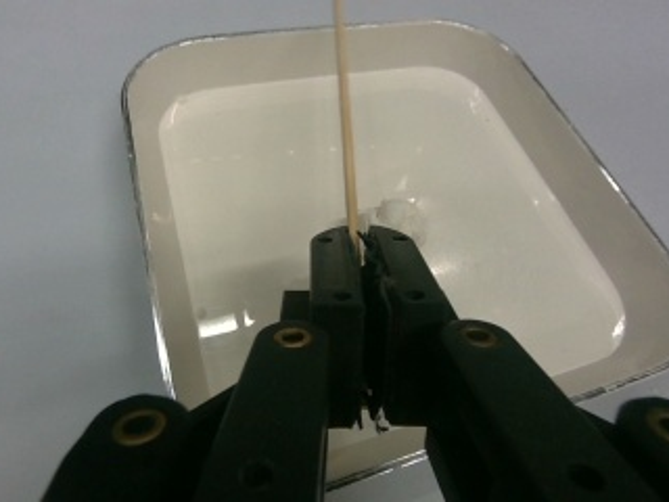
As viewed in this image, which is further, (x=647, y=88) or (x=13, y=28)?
(x=647, y=88)

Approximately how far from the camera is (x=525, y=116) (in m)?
0.180

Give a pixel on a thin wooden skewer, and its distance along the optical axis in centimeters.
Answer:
[348, 137], 16.7 centimeters

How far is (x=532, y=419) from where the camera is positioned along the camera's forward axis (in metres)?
0.055

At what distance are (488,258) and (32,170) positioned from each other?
0.506 ft

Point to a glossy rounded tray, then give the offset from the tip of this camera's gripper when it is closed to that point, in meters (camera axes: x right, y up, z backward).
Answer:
(603, 199), offset (0.086, 0.025, -0.043)

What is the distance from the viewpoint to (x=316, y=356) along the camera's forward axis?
0.066 metres

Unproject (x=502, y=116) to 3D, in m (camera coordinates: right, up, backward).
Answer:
(0.069, 0.055, -0.189)

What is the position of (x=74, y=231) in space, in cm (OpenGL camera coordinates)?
(-8.1, 0.6, -13.7)

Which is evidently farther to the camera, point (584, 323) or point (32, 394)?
point (584, 323)

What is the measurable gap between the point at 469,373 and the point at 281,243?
0.090 m

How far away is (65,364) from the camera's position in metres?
0.117

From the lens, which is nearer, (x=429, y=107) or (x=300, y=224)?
(x=300, y=224)

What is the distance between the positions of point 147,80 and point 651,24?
0.261 metres

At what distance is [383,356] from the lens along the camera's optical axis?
78mm

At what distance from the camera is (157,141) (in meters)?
0.154

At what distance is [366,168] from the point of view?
165 mm

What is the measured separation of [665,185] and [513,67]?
0.254 ft

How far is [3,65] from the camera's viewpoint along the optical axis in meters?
0.167
